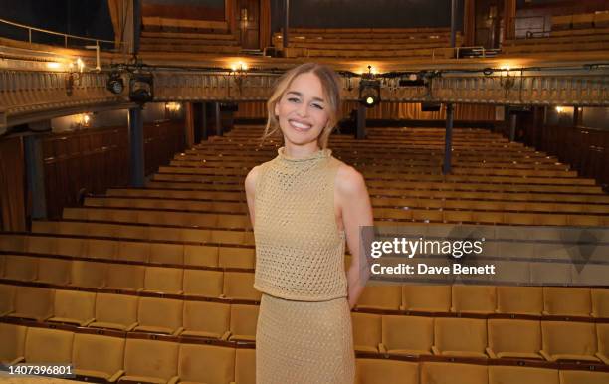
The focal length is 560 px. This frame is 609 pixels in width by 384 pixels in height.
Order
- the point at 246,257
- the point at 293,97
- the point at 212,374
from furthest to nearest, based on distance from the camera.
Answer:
the point at 246,257 → the point at 212,374 → the point at 293,97

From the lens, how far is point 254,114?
20172 millimetres

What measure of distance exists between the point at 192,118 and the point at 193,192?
765cm

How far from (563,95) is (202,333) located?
29.4ft

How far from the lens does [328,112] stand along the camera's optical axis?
4.14 feet

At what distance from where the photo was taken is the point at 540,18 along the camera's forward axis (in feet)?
55.4

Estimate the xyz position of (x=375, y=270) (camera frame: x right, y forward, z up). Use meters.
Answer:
(0.83, 6.49, -0.91)

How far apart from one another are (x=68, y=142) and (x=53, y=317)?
6130mm

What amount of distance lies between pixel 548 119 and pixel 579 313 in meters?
11.4

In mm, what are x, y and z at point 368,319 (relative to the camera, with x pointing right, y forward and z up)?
(564, 4918, -1124)

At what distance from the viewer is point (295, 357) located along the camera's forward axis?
1.24 meters

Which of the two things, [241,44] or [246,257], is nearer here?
[246,257]

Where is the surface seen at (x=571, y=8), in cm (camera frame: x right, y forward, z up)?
(764, 1600, 525)

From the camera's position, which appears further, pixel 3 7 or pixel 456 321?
pixel 3 7

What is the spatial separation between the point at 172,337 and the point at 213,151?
1021 cm

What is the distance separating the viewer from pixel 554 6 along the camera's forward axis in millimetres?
16391

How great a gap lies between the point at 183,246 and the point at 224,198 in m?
2.67

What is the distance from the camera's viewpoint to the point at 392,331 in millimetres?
4887

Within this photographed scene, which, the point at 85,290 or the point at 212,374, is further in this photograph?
the point at 85,290

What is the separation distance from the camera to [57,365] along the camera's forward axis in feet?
14.4

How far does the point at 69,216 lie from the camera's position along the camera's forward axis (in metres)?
8.81

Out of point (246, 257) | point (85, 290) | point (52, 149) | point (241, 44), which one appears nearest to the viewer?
point (85, 290)

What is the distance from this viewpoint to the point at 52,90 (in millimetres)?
7805
